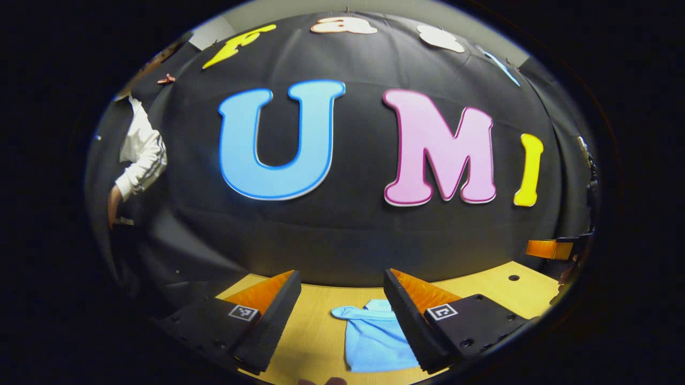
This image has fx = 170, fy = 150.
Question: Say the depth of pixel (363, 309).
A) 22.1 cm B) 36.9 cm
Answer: B)

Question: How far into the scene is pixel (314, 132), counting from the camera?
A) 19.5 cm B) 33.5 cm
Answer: B)

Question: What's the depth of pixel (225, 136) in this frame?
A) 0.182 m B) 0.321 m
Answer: B)

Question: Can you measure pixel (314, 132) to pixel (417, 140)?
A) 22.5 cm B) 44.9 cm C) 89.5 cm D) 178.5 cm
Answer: A)

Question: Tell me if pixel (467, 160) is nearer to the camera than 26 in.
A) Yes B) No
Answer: A)

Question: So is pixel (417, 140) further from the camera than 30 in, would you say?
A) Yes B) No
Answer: B)

